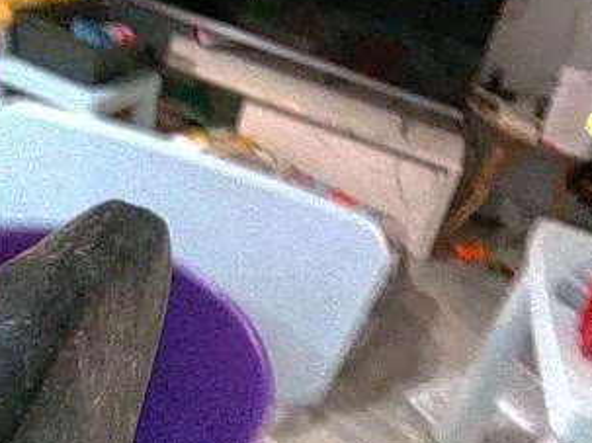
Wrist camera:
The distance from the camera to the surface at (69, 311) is 7.2 centimetres.
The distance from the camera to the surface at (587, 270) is 104.4 centimetres.
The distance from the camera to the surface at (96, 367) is 7.5 centimetres.
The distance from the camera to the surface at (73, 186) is 65.9 centimetres.
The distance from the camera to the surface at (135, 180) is 64.9 centimetres.
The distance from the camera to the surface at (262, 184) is 63.4 centimetres.
